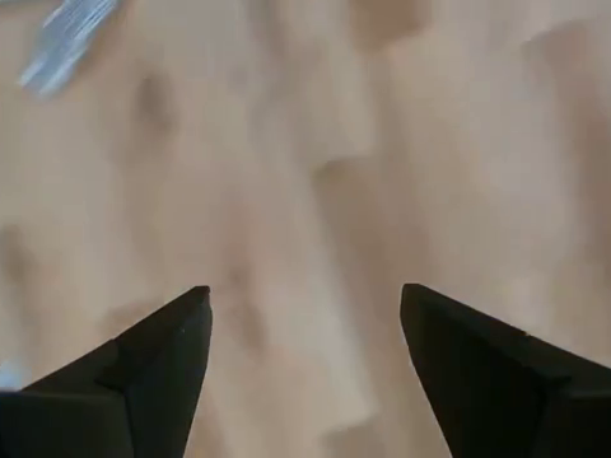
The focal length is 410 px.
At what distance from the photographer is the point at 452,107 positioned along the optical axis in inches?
8.75

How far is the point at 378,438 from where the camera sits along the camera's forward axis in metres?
0.23

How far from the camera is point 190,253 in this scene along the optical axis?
0.22m

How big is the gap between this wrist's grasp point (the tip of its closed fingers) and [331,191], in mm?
120

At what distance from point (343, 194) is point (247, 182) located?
52 mm

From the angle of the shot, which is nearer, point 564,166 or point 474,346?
point 474,346

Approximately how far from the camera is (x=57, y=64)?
0.21 metres

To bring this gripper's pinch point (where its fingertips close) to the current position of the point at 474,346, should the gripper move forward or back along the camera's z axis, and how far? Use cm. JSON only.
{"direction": "back", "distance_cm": 3.3}

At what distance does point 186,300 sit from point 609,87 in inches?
9.61

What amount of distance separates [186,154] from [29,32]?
0.354 feet

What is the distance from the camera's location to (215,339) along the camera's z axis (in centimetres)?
22.6

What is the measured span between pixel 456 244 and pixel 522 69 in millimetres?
97

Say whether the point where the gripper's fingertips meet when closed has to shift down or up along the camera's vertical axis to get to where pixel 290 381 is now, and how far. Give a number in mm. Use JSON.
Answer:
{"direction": "down", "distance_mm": 66}

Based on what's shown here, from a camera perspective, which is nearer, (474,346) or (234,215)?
(474,346)

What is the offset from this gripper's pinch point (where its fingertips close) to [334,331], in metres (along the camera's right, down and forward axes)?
(0.013, 0.038, 0.118)

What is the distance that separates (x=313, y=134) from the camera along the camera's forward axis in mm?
221

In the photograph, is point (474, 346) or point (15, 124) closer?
point (474, 346)

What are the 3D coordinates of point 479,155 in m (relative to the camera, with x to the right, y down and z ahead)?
(0.091, -0.039, 0.225)

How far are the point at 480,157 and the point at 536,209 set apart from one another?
0.134ft

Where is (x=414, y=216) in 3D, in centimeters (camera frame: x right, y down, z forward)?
(5.8, -0.6, 22.5)

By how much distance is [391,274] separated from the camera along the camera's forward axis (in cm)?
22.7

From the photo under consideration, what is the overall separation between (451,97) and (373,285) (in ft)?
0.35

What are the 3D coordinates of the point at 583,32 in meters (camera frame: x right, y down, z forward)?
(0.143, -0.102, 0.222)

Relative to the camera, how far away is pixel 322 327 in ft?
0.75

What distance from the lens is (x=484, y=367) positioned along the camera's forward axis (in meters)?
0.07
